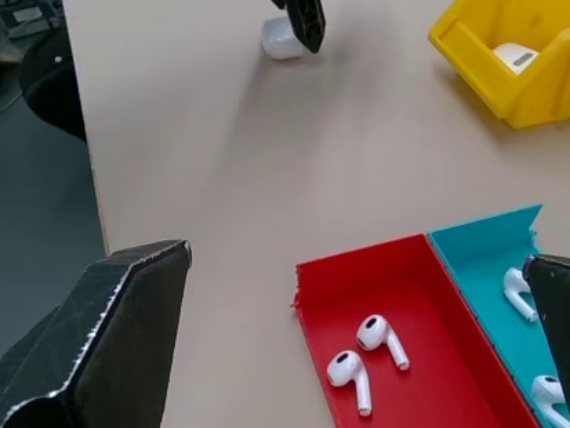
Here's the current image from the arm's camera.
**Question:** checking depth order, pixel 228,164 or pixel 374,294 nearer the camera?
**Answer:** pixel 374,294

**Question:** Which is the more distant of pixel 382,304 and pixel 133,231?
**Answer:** pixel 133,231

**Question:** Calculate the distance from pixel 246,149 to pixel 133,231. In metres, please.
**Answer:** approximately 0.102 m

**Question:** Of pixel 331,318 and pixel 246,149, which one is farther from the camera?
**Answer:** pixel 246,149

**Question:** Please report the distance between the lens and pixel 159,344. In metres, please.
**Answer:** approximately 0.083 m

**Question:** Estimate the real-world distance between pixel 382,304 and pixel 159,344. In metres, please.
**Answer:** approximately 0.217 m

